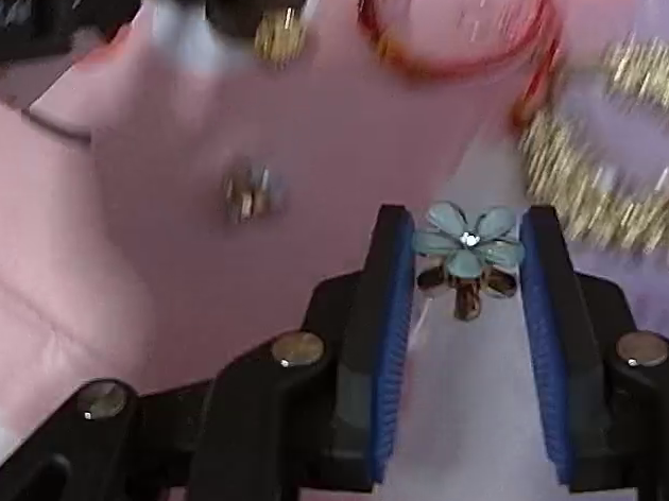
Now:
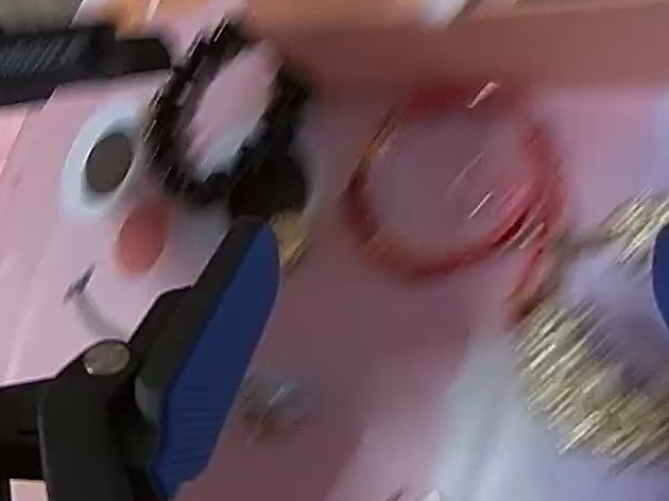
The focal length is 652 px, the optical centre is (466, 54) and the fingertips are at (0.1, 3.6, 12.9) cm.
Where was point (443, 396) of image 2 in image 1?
[441, 188]
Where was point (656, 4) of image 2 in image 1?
out of view
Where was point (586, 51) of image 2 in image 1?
out of view
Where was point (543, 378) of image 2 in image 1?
[543, 175]
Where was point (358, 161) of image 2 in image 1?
out of view
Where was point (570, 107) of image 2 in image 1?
out of view
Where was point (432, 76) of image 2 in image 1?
out of view
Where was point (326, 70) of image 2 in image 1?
out of view
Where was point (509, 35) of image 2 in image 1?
out of view
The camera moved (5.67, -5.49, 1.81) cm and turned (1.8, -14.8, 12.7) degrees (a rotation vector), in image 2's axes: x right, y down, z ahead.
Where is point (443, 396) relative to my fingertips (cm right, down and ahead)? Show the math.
In image 1: (441, 188)
Lens distortion: significant, but it mostly cancels in the depth
With the camera's turn undone = (441, 188) rotated by (-1.8, 14.8, -12.7) degrees = (645, 197)
Parallax in x = 645 - 443 = 202 px
Pixels from centre = 645 - 466 = 179 px
Depth = (focal length * move right - pixels from centre * move ahead) / parallax = (652 * 5.67 - 179 * 1.81) / 202 = (3696.84 - 323.99) / 202 = 3372.85 / 202 = 16.7 cm
Right of the camera: about -0.6 cm
Down from the camera: about 9.7 cm
From the fingertips = (right, down, depth) - fingertips = (-0.6, 9.7, 16.7) - (0.1, 3.6, 12.9) = (-0.7, 6.1, 3.8) cm
Would the fingertips close on that exact spot? no
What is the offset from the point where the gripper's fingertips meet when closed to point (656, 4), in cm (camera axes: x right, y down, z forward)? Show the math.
In image 1: out of view, so can't triangulate
Depth by eye: about 15.4 cm
Right of the camera: about 4.7 cm
Down from the camera: about -1.2 cm
From the fingertips = (right, down, depth) - fingertips = (4.7, -1.2, 15.4) - (0.1, 3.6, 12.9) = (4.6, -4.8, 2.5) cm
Would the fingertips close on that exact spot? no
